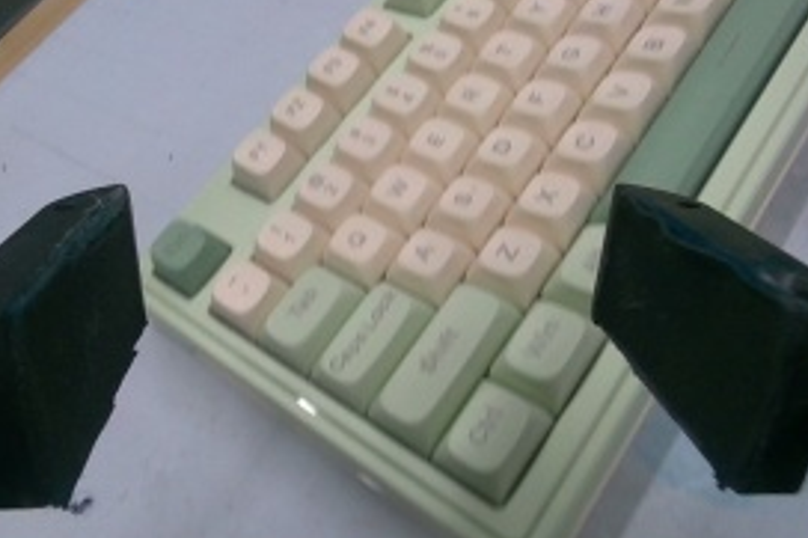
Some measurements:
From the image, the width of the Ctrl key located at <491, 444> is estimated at 0.017 m.
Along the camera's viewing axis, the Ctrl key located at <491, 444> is 0.135 m out.
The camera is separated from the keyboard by 0.183 m.
